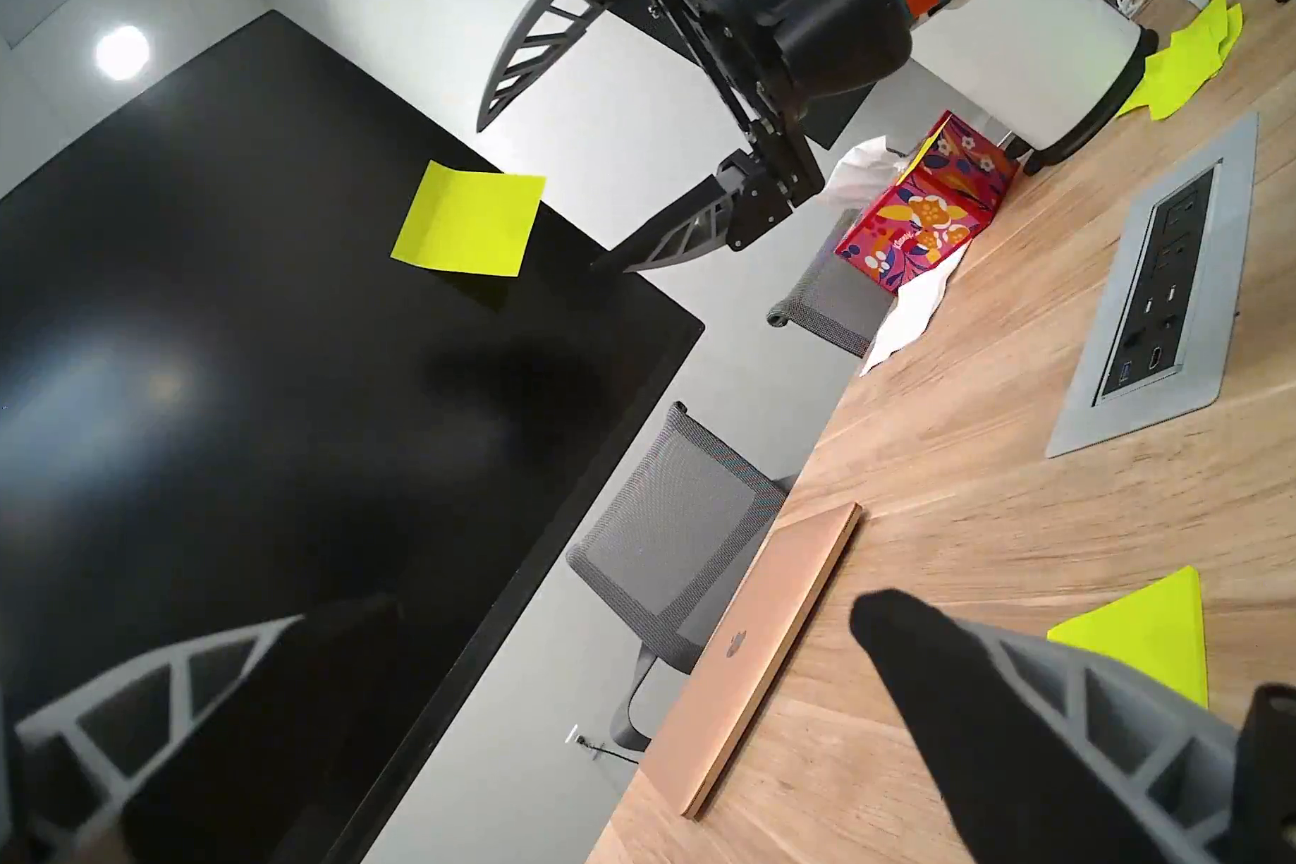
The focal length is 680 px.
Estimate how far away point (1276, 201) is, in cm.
30.8
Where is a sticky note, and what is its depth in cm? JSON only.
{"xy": [469, 217], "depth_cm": 40.1}
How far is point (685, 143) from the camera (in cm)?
193.8
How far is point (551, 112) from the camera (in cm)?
202.9
